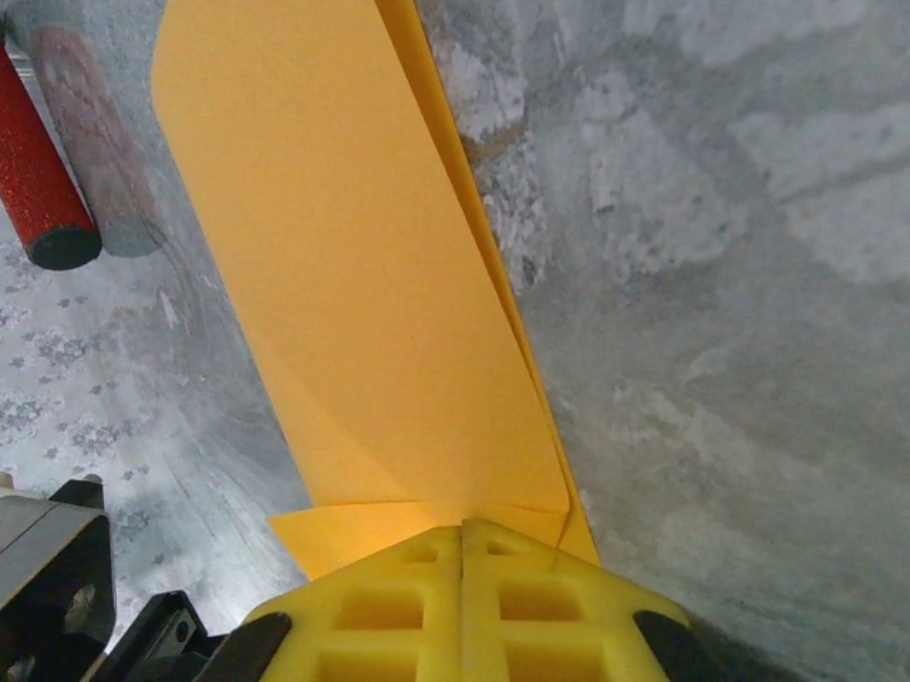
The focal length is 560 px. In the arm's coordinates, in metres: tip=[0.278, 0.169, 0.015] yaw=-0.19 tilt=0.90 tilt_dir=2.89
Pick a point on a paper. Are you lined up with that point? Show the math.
Paper: pixel (330, 185)
Going straight down, the gripper lands at: (478, 542)
Gap right in the image ≈ -0.035 m
Gap up in the image ≈ 0.057 m
Image right, in the arm's axes = (cos(yaw), sin(yaw)) = (cos(-0.19), sin(-0.19)) = (0.982, -0.189)
Image up, in the arm's axes = (-sin(yaw), cos(yaw)) = (0.189, 0.982)
Move = gap right × image right + gap up × image up = -0.035 × (0.982, -0.189) + 0.057 × (0.189, 0.982) = (-0.024, 0.063) m
Goal = tip + move = (0.278, 0.169) + (-0.024, 0.063) = (0.254, 0.232) m
Length of the move = √((-0.024)² + 0.063²) = 0.067 m
Lined up (within 0.02 m)? 0.067 ≥ 0.02, so no
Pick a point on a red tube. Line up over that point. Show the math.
Red tube: pixel (54, 228)
Going straight down, the gripper lands at: (478, 542)
Gap right in the image ≈ -0.340 m
Gap up in the image ≈ 0.012 m
Image right, in the arm's axes = (cos(yaw), sin(yaw)) = (cos(-0.19), sin(-0.19)) = (0.982, -0.189)
Image up, in the arm's axes = (-sin(yaw), cos(yaw)) = (0.189, 0.982)
Move = gap right × image right + gap up × image up = -0.340 × (0.982, -0.189) + 0.012 × (0.189, 0.982) = (-0.332, 0.076) m
Goal = tip + move = (0.278, 0.169) + (-0.332, 0.076) = (-0.054, 0.245) m
Length of the move = √((-0.332)² + 0.076²) = 0.341 m
Lined up before moving (within 0.02 m)? 0.341 ≥ 0.02, so no
